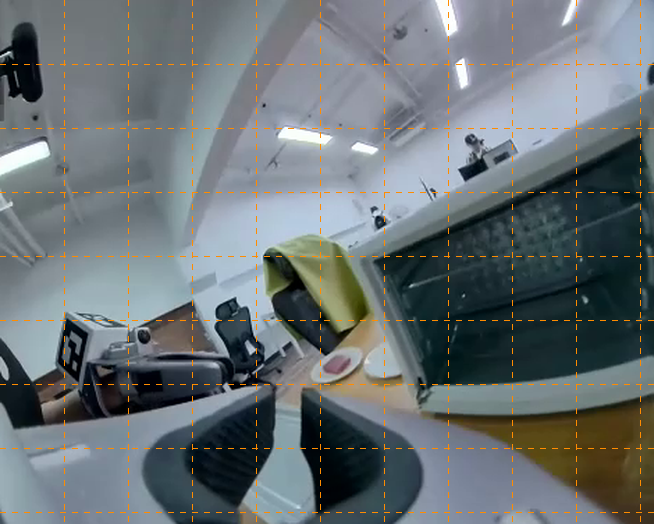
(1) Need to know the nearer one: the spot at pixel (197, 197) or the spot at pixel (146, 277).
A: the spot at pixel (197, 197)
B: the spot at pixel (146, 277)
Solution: A
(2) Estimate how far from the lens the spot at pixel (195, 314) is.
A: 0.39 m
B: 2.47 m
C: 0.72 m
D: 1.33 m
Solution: B
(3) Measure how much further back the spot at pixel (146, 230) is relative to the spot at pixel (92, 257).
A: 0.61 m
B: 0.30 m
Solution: A
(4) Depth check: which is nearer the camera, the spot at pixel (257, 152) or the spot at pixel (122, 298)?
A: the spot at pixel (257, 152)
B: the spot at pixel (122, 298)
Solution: B
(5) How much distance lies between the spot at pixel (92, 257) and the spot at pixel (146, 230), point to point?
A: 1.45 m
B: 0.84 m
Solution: B
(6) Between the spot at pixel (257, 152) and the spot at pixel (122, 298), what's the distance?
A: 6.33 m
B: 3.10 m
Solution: B
